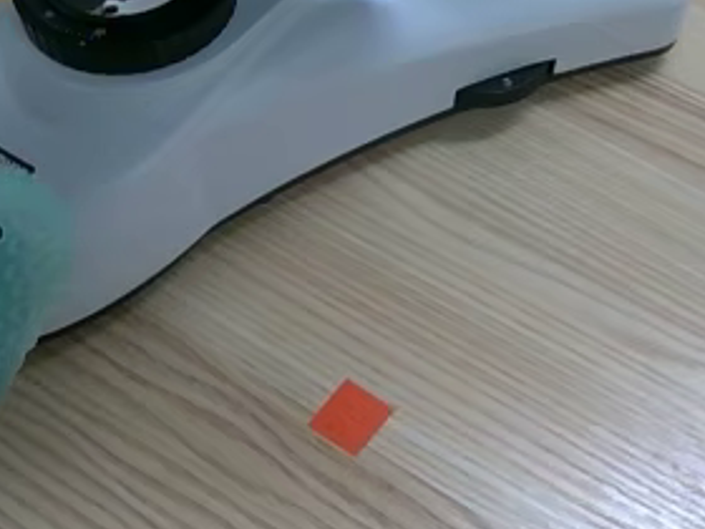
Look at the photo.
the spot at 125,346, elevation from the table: 0.0 cm
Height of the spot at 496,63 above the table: 3.1 cm
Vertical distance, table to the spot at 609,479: 0.0 cm
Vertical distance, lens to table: 29.1 cm
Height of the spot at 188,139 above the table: 6.1 cm
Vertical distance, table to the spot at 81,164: 6.1 cm
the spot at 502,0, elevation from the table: 5.0 cm
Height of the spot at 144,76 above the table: 7.3 cm
